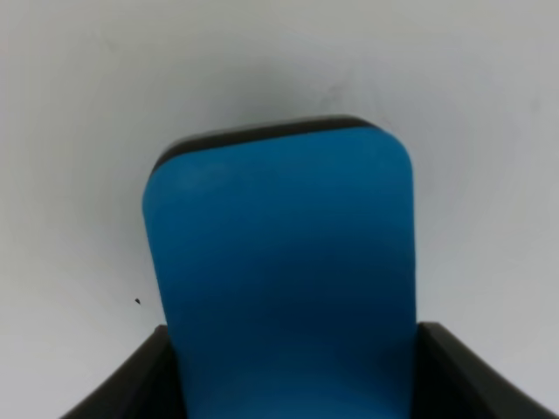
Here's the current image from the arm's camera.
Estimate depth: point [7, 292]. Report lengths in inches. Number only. 6.1
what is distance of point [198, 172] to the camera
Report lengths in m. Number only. 0.101
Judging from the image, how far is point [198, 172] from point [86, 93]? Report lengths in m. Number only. 0.057
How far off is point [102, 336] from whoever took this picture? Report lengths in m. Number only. 0.167
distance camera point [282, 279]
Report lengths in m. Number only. 0.109
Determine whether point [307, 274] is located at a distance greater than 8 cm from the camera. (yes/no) yes
